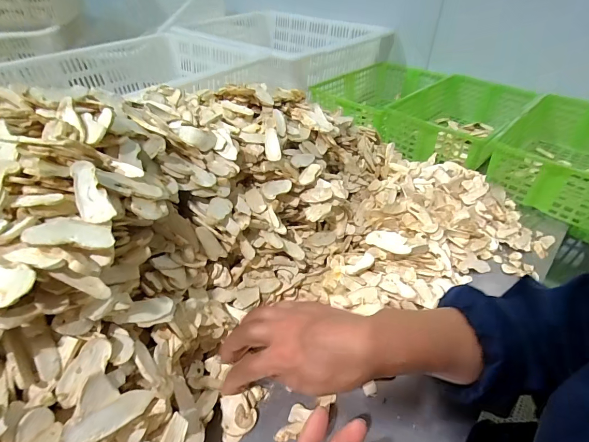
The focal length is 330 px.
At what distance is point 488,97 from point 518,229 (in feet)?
1.539

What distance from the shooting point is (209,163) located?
15.19 inches

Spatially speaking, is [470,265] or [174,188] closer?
[174,188]

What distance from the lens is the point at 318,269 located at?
0.466 meters

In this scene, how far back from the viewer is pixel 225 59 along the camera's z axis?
2.715ft

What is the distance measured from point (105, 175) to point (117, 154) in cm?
3.5

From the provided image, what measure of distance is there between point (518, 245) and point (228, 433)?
0.491 metres

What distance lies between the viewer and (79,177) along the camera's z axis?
0.245 m

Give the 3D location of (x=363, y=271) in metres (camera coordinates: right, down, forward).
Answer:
(0.093, 0.068, 0.450)

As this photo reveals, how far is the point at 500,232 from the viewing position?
53.8 centimetres

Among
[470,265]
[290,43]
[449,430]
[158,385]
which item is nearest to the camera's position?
[158,385]

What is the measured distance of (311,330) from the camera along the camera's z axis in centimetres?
30.1

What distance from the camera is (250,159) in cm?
41.4

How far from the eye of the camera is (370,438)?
13.10 inches

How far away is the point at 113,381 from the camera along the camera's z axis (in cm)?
24.8

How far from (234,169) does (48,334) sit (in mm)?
231

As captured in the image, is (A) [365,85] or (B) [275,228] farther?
(A) [365,85]

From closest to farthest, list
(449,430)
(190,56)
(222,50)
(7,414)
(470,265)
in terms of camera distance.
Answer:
(7,414) < (449,430) < (470,265) < (222,50) < (190,56)

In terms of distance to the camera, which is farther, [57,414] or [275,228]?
[275,228]

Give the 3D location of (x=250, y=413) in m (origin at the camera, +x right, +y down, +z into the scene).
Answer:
(-0.045, 0.195, 0.337)

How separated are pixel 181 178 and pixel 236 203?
0.089 meters

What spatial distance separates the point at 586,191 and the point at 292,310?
0.523 m

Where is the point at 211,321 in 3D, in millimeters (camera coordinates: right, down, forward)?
(-88, 106, 351)
